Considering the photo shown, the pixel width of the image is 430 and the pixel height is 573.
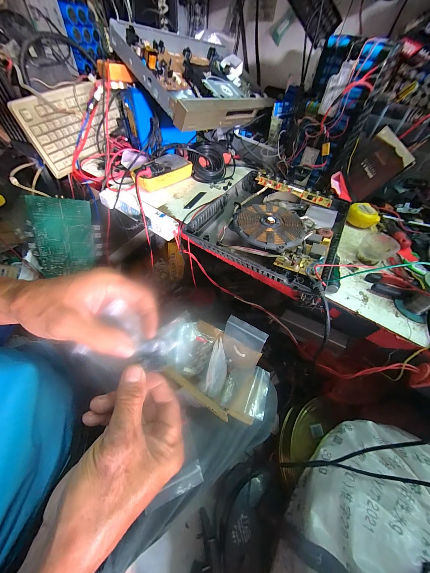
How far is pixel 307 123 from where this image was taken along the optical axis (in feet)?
1.685

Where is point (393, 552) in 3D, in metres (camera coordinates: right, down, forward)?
(0.239, 0.356, 0.269)

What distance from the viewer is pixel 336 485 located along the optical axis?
32.4cm

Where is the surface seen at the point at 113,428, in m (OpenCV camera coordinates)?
(-0.084, 0.116, 0.165)

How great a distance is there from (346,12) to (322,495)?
1057 millimetres

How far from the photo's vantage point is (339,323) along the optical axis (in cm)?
40.2

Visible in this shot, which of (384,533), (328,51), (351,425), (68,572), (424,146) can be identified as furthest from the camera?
(424,146)

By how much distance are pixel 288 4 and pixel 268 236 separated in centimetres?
71.8

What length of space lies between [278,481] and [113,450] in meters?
0.550

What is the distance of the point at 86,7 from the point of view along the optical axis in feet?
2.022

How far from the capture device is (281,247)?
14.44 inches

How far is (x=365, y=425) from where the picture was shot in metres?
0.391

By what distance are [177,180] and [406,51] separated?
59.7 centimetres

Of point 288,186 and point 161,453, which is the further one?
point 288,186

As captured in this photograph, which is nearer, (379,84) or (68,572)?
(68,572)

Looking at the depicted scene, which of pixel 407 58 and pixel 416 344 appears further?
pixel 407 58

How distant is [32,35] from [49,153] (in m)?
0.372

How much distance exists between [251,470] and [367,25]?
120.1 cm

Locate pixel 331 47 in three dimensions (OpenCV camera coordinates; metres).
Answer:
(0.253, -0.518, 0.435)

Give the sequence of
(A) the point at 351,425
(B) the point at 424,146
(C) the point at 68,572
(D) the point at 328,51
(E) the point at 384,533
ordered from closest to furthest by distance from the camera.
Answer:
(C) the point at 68,572, (E) the point at 384,533, (A) the point at 351,425, (D) the point at 328,51, (B) the point at 424,146

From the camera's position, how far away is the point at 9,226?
601mm

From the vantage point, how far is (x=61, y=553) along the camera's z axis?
12.7 centimetres

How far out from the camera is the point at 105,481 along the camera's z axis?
144mm
